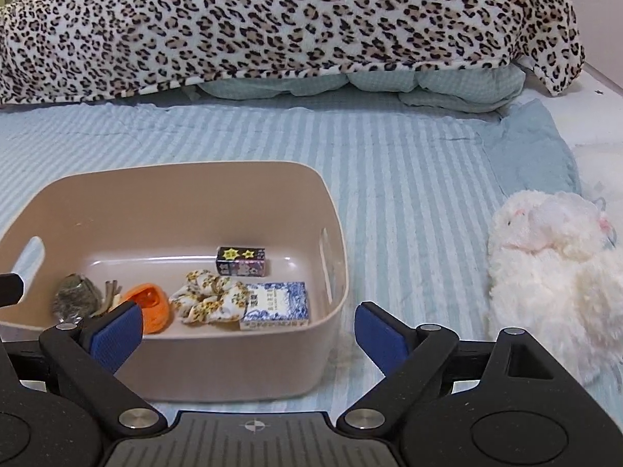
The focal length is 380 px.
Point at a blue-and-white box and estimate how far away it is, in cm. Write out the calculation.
Pixel: (277, 303)
Opposite edges: (247, 307), (307, 302)
Size in the image = sqrt((307 - 247)^2 + (307 - 302)^2) = 60 px
True size ≈ 5.5 cm
Distance = focal length * true size / size in the image = 380 * 5.5 / 60 = 34.8 cm
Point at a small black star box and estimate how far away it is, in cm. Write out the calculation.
Pixel: (242, 261)
Opposite edges: (215, 261), (266, 263)
Size in the image = sqrt((266 - 215)^2 + (263 - 261)^2) = 51 px
True size ≈ 5.2 cm
Distance = focal length * true size / size in the image = 380 * 5.2 / 51 = 38.7 cm
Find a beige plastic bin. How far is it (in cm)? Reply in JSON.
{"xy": [323, 346], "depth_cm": 24.1}
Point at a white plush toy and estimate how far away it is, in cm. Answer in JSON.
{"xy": [559, 268], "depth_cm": 25.9}
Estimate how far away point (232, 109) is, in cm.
70.7
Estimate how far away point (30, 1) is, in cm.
72.4
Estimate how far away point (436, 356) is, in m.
0.077
